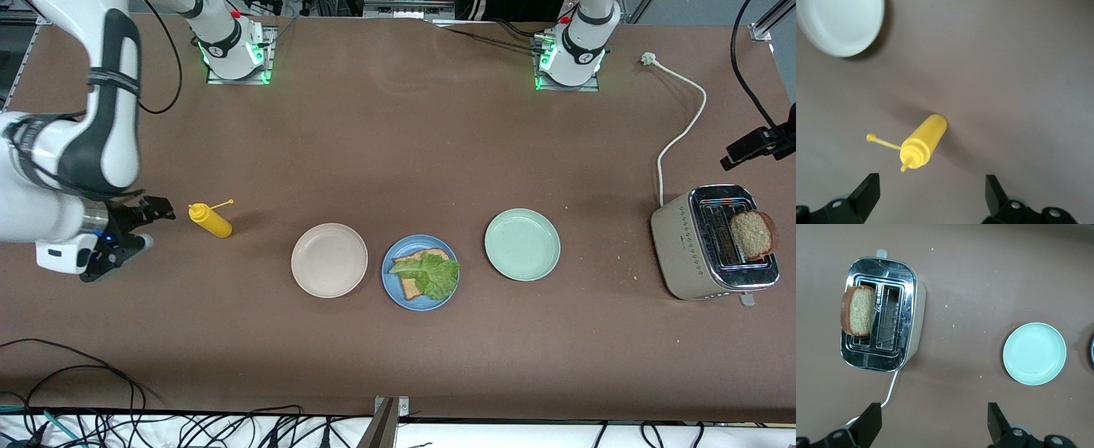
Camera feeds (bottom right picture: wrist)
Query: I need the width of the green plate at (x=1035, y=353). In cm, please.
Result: From the image, the width of the green plate at (x=1035, y=353) is estimated at 19.7 cm.
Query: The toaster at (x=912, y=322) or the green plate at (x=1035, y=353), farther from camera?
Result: Of the toaster at (x=912, y=322) and the green plate at (x=1035, y=353), the more remote from the camera is the green plate.
